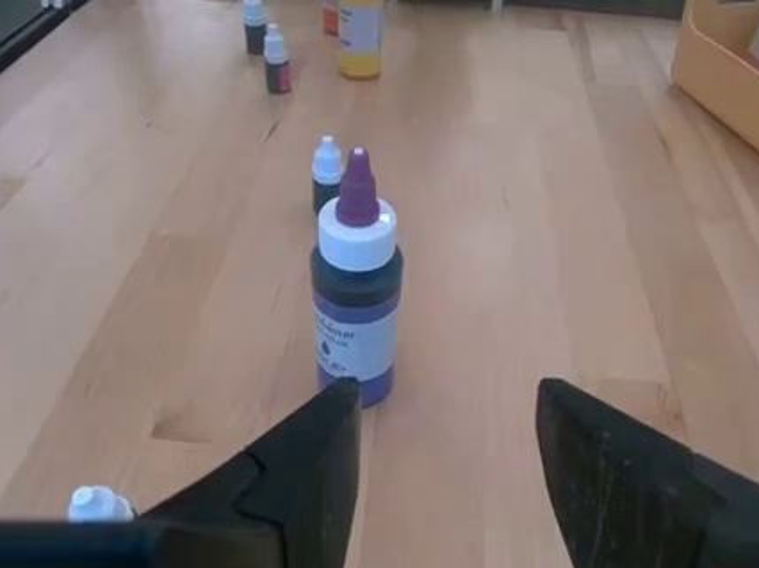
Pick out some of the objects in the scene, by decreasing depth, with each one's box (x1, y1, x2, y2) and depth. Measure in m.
- yellow bottle: [337, 0, 383, 80], 0.432 m
- small dropper bottle: [264, 23, 290, 94], 0.422 m
- small dropper bottle: [312, 135, 342, 215], 0.325 m
- purple glue bottle: [310, 148, 403, 406], 0.197 m
- small dropper bottle: [68, 486, 135, 523], 0.178 m

